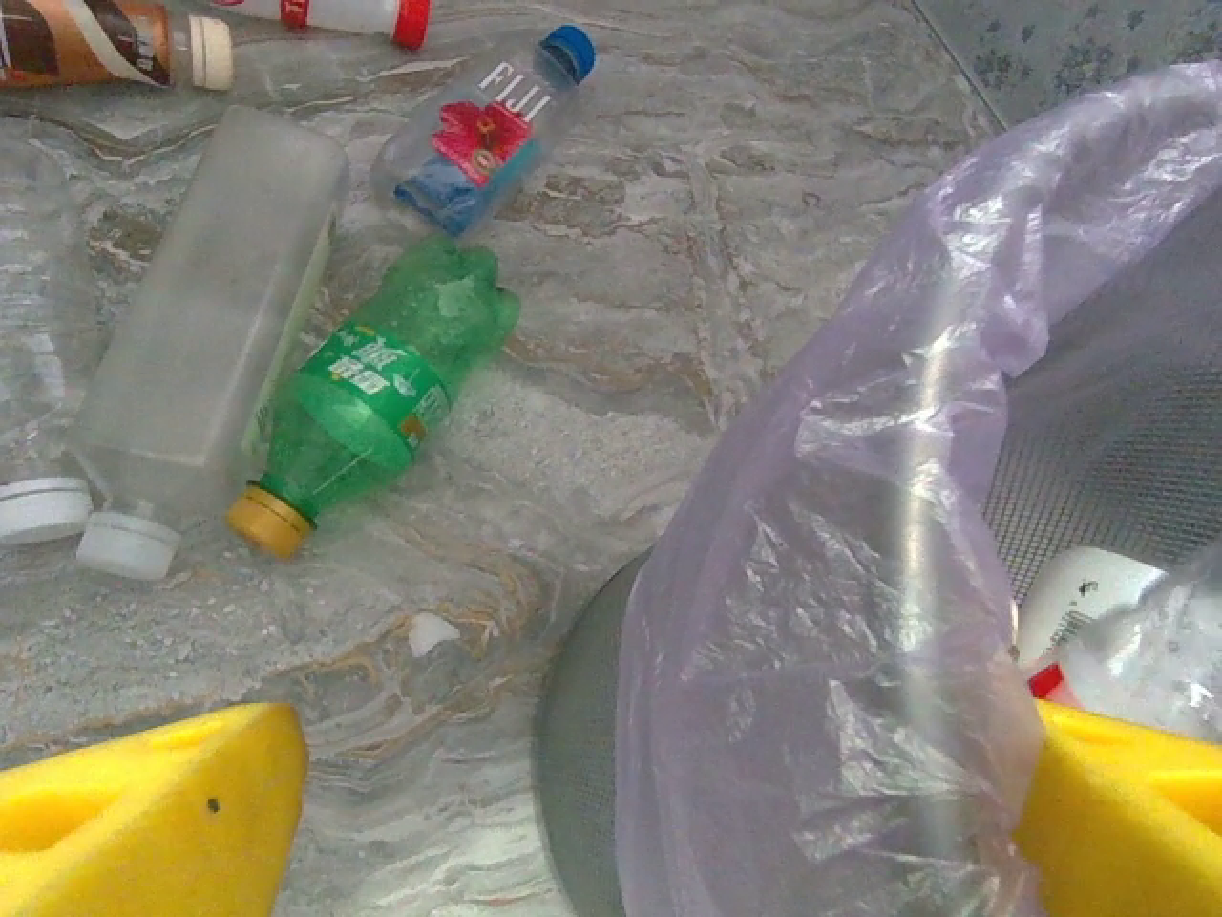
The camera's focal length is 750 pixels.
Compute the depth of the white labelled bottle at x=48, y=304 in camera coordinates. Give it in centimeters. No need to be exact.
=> Roughly 31 cm
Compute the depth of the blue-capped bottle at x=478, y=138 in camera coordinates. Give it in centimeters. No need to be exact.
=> Roughly 37 cm
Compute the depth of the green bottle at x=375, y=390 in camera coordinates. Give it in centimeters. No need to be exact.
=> Roughly 30 cm
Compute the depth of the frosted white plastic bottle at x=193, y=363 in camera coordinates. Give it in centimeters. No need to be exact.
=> Roughly 29 cm
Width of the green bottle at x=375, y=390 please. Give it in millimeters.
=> Roughly 56 mm
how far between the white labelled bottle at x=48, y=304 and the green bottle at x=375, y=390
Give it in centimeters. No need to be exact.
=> Roughly 15 cm
